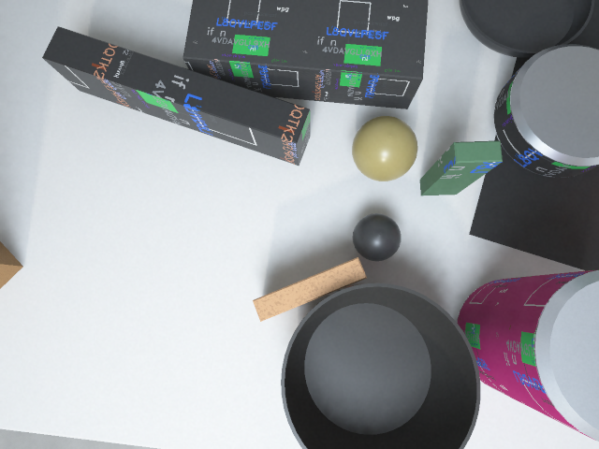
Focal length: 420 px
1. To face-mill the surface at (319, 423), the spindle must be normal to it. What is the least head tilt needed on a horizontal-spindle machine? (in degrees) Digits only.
21
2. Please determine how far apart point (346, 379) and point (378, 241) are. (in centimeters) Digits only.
9.4
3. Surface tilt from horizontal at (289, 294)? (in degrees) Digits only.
0
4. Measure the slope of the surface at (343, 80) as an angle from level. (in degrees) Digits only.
90
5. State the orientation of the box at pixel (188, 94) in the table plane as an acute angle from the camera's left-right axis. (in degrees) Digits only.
20
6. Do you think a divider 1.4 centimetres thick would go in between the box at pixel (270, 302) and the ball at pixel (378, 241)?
Nope.
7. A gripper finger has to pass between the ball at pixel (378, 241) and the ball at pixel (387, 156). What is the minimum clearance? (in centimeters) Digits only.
2.2
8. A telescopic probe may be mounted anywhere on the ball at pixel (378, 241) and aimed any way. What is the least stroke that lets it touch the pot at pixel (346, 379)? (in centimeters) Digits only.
1.9
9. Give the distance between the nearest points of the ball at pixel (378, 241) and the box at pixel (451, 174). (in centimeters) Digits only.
3.1
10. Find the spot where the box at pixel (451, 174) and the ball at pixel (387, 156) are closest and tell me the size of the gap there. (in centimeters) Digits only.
1.0
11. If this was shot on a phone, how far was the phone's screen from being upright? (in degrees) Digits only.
80
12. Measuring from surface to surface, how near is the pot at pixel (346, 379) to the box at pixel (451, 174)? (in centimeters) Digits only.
7.0
